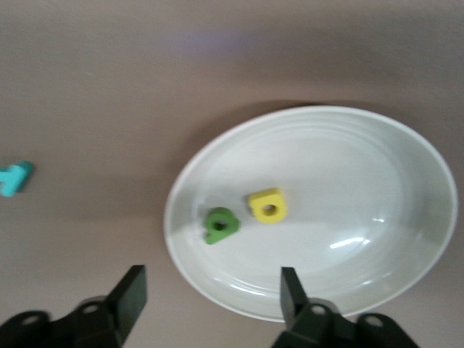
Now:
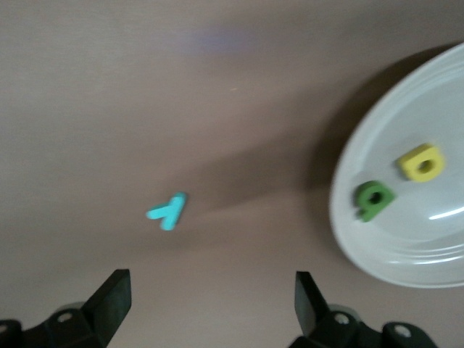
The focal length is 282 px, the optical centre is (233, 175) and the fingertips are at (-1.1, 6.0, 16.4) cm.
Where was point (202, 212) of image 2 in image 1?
[49, 189]
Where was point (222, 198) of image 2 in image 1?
[73, 182]
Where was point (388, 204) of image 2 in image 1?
[231, 233]
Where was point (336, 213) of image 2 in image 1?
[168, 223]
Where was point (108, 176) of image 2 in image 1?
out of view
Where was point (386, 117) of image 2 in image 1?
[239, 153]
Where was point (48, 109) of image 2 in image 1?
out of view
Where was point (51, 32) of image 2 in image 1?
out of view
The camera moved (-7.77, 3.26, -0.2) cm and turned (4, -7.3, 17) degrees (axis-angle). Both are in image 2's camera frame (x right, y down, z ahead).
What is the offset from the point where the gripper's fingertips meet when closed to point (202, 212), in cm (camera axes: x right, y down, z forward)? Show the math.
In image 1: (49, 189)
Lens distortion: small
Corrected for the turn = (49, 189) rotated by (-4, 7.3, -17) degrees = (108, 252)
Disparity in x = 108 - 202 = -94 px
Pixels from centre = 108 - 233 = -125 px
Depth = (focal length × move right - pixels from centre × move ahead) / disparity = (282 × (-7.77) - (-125) × (-0.2)) / (-94) = (-2191.14 - 25) / (-94) = -2216.14 / (-94) = 23.6 cm
Right of the camera = (x - centre x) × depth / focal length = (202 - 233) × 23.6 / 282 = -2.6 cm
Down from the camera = (y - centre y) × depth / focal length = (212 - 175) × 23.6 / 282 = 3.1 cm
From the fingertips = (right, down, depth) - fingertips = (-2.6, 3.1, 23.6) - (-1.1, 6.0, 16.4) = (-1.5, -2.9, 7.2) cm
Between the fingers? no
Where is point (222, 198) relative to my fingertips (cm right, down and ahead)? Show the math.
In image 1: (73, 182)
Lens distortion: small
Corrected for the turn = (73, 182) rotated by (-4, 7.3, -17) degrees = (127, 240)
Disparity in x = 127 - 222 = -95 px
Pixels from centre = 127 - 233 = -106 px
Depth = (focal length × move right - pixels from centre × move ahead) / disparity = (282 × (-7.77) - (-106) × (-0.2)) / (-95) = (-2191.14 - 21.2) / (-95) = -2212.34 / (-95) = 23.3 cm
Right of the camera = (x - centre x) × depth / focal length = (222 - 233) × 23.3 / 282 = -0.9 cm
Down from the camera = (y - centre y) × depth / focal length = (198 - 175) × 23.3 / 282 = 1.9 cm
From the fingertips = (right, down, depth) - fingertips = (-0.9, 1.9, 23.3) - (-1.1, 6.0, 16.4) = (0.2, -4.1, 6.9) cm
Between the fingers? no
